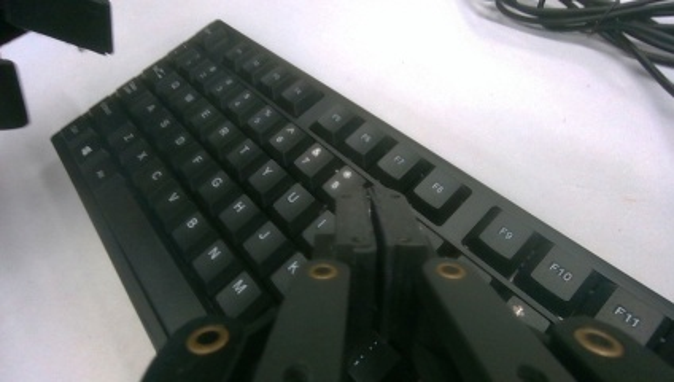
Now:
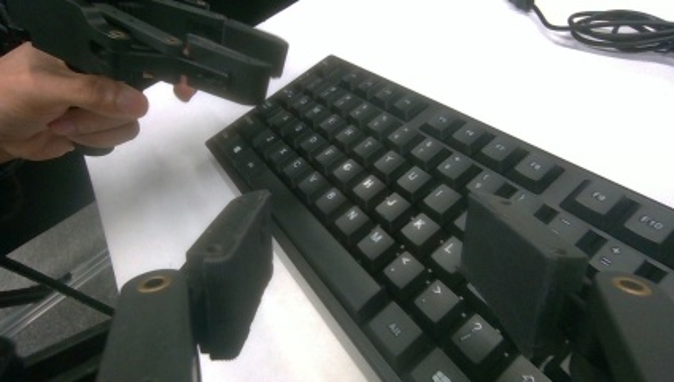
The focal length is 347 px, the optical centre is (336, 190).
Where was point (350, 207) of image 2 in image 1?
[213, 242]
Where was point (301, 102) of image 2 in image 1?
[172, 86]
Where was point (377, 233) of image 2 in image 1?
[241, 280]
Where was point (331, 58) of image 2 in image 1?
[217, 24]
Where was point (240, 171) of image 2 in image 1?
[88, 181]
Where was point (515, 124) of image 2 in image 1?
[427, 119]
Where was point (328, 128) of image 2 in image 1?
[200, 124]
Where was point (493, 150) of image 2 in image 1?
[391, 164]
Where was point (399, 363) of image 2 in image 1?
out of view
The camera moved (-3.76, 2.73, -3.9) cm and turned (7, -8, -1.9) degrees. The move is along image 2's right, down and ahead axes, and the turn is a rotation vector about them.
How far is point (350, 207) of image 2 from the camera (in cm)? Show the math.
Match in image 1: (213, 242)
Lens distortion: small
Without the rotation = (213, 242) rotated by (-7, 8, 1.9) degrees = (261, 280)
Disparity in x = 261 - 350 = -89 px
Pixels from centre = 261 - 336 = -75 px
Depth = (focal length * move right - pixels from centre * move ahead) / disparity = (347 * (-3.76) - (-75) * (-3.9)) / (-89) = (-1304.72 - 292.5) / (-89) = -1597.22 / (-89) = 17.9 cm
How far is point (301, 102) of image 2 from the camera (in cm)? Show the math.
Match in image 1: (172, 86)
Lens distortion: small
Without the rotation = (172, 86) rotated by (-7, 8, 1.9) degrees = (234, 131)
Disparity in x = 234 - 301 = -67 px
Pixels from centre = 234 - 336 = -102 px
Depth = (focal length * move right - pixels from centre * move ahead) / disparity = (347 * (-3.76) - (-102) * (-3.9)) / (-67) = (-1304.72 - 397.8) / (-67) = -1702.52 / (-67) = 25.4 cm
